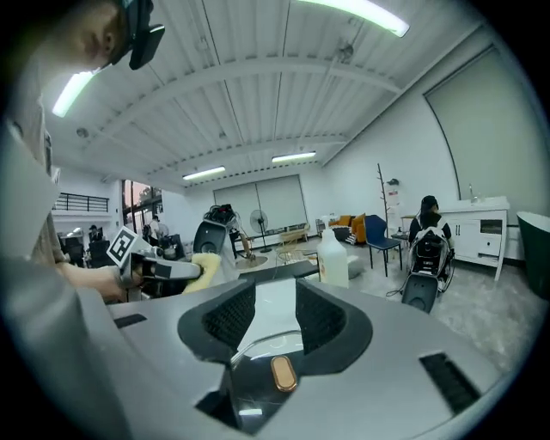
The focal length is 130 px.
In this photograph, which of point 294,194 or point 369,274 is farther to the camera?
point 294,194

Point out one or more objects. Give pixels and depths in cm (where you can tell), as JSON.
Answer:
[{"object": "seated person", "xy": [429, 231]}, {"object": "glass lid", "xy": [258, 386]}, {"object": "blue chair", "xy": [376, 231], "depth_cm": 171.3}, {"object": "standing fan", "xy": [260, 222], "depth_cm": 443.4}]

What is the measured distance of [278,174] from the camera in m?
4.639

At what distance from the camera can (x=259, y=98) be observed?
1.588m

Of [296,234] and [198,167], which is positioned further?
[296,234]

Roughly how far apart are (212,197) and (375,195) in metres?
5.076

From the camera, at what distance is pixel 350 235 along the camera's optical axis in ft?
9.570

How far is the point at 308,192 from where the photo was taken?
462.5cm

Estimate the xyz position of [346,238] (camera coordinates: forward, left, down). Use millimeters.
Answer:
(3054, -1850, 550)

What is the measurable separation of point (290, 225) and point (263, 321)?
429.2 cm

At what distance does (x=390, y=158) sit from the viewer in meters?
1.976

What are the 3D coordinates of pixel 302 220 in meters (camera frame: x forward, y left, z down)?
(4.638, -0.997, 0.123)

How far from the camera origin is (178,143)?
2.110m

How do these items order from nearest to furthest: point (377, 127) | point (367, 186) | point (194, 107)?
point (194, 107) → point (377, 127) → point (367, 186)

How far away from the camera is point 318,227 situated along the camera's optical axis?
15.050 ft

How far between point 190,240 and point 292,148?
15.904 ft

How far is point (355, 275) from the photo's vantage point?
1.566 metres

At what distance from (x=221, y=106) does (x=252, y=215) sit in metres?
3.287
